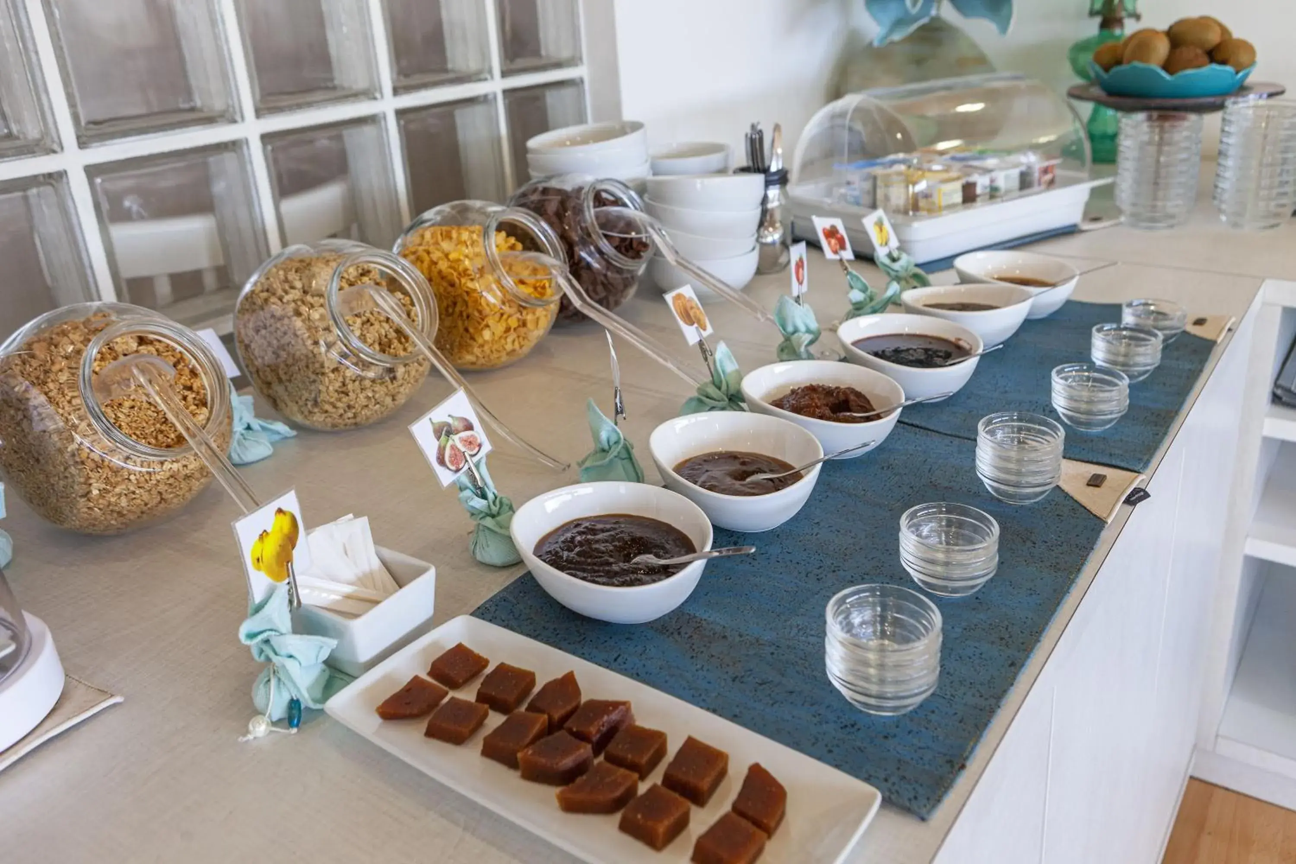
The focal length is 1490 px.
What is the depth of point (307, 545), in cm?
114.6
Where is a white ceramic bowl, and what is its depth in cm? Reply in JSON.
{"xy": [603, 505], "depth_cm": 124.7}
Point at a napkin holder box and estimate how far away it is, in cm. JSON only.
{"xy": [379, 619], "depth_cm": 112.8}
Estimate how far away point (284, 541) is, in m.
1.121
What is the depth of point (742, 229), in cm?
180.2
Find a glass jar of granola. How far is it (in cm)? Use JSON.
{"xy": [331, 333], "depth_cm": 139.7}
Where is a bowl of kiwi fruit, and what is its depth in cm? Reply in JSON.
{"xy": [1174, 61], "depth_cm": 200.5}
